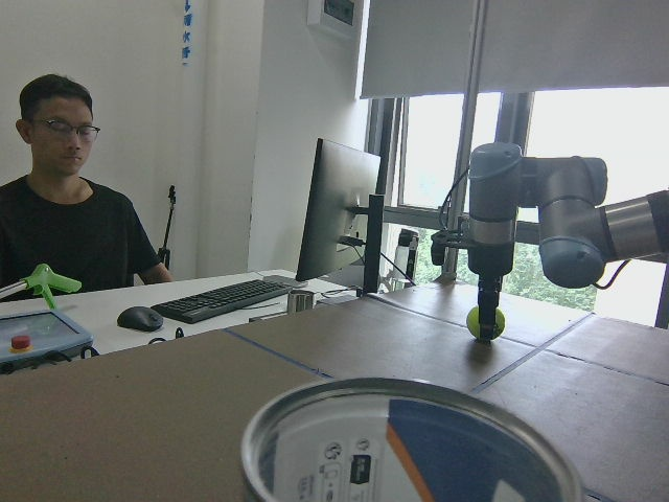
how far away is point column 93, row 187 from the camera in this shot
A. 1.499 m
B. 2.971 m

A

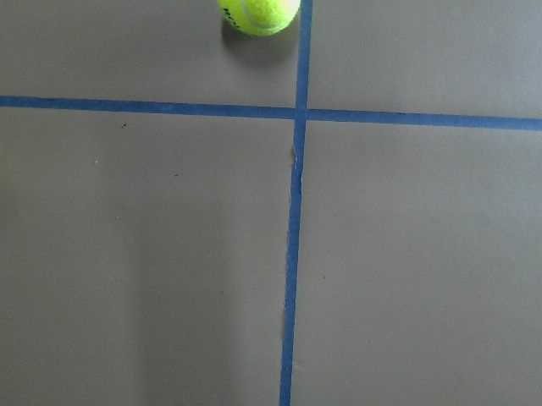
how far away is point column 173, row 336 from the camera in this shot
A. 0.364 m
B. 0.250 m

A

